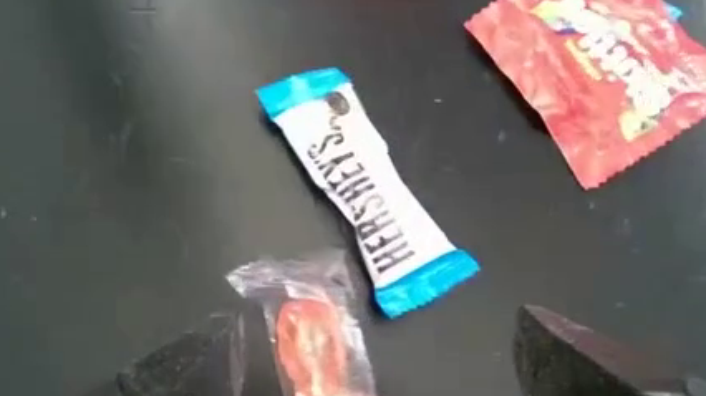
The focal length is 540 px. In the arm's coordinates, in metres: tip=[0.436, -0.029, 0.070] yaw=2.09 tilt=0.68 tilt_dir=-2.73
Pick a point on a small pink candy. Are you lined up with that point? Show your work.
Small pink candy: at (320, 367)
Where the gripper would land, going straight down: (342, 371)
Gap right in the picture ≈ -0.008 m
Gap up in the picture ≈ 0.001 m
Picture right, in the arm's axes = (cos(yaw), sin(yaw)) = (cos(2.09), sin(2.09)) = (-0.496, 0.868)
Picture up, in the arm's axes = (-sin(yaw), cos(yaw)) = (-0.868, -0.496)
Move = gap right × picture right + gap up × picture up = -0.008 × (-0.496, 0.868) + 0.001 × (-0.868, -0.496) = (0.003, -0.007) m
Goal = tip + move = (0.436, -0.029) + (0.003, -0.007) = (0.439, -0.036) m
Length of the move = √(0.003² + (-0.007)²) = 0.008 m
Lined up (within 0.02 m)? 0.008 < 0.02, so yes
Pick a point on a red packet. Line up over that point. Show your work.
Red packet: at (607, 55)
Where the gripper would land, going straight down: (342, 371)
Gap right in the picture ≈ 0.105 m
Gap up in the picture ≈ 0.121 m
Picture right, in the arm's axes = (cos(yaw), sin(yaw)) = (cos(2.09), sin(2.09)) = (-0.496, 0.868)
Picture up, in the arm's axes = (-sin(yaw), cos(yaw)) = (-0.868, -0.496)
Move = gap right × picture right + gap up × picture up = 0.105 × (-0.496, 0.868) + 0.121 × (-0.868, -0.496) = (-0.157, 0.031) m
Goal = tip + move = (0.436, -0.029) + (-0.157, 0.031) = (0.279, 0.002) m
Length of the move = √((-0.157)² + 0.031²) = 0.160 m
Already lined up (within 0.02 m)? 0.160 ≥ 0.02, so no
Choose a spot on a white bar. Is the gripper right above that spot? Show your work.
White bar: at (368, 194)
Where the gripper would land, going straight down: (342, 371)
Gap right in the picture ≈ 0.008 m
Gap up in the picture ≈ 0.058 m
Picture right, in the arm's axes = (cos(yaw), sin(yaw)) = (cos(2.09), sin(2.09)) = (-0.496, 0.868)
Picture up, in the arm's axes = (-sin(yaw), cos(yaw)) = (-0.868, -0.496)
Move = gap right × picture right + gap up × picture up = 0.008 × (-0.496, 0.868) + 0.058 × (-0.868, -0.496) = (-0.054, -0.022) m
Goal = tip + move = (0.436, -0.029) + (-0.054, -0.022) = (0.382, -0.051) m
Length of the move = √((-0.054)² + (-0.022)²) = 0.058 m
Lined up (within 0.02 m)? 0.058 ≥ 0.02, so no
